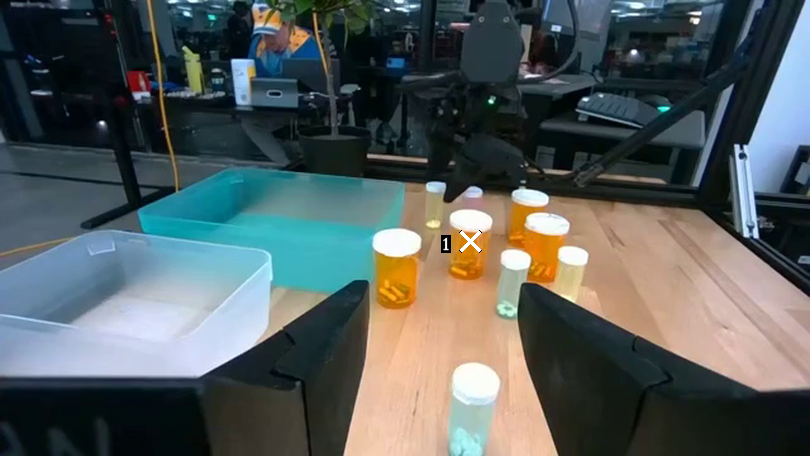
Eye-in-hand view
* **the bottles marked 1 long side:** 2.9in.
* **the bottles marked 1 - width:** 1.5in.
